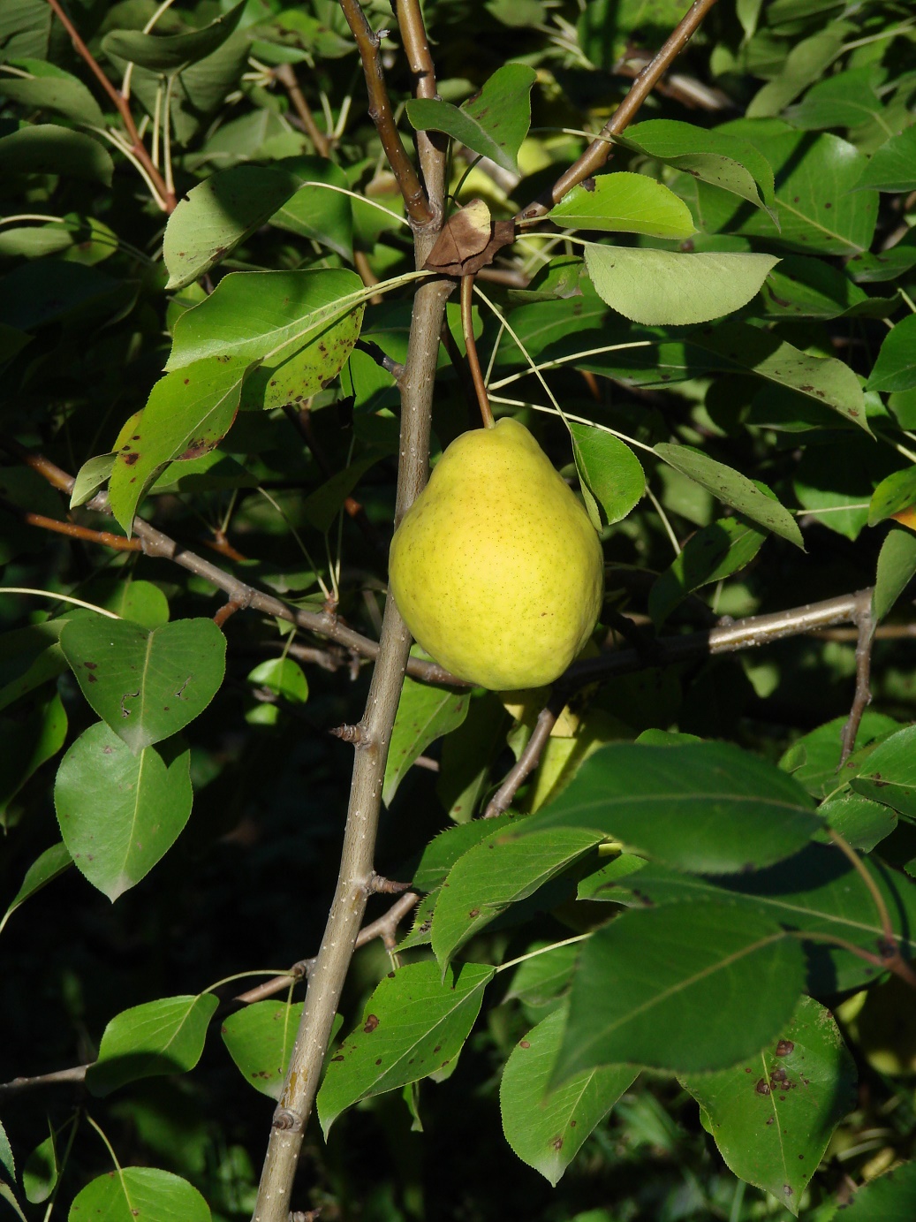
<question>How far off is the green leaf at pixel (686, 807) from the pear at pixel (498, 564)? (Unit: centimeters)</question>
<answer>15.0 cm</answer>
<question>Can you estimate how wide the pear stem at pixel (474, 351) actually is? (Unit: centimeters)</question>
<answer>0.3 cm</answer>
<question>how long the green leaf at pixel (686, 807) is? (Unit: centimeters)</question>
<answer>6.8 cm</answer>
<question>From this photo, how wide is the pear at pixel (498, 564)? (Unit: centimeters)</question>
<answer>6.9 cm</answer>
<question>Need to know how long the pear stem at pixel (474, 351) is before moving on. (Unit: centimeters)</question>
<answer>5.0 cm</answer>
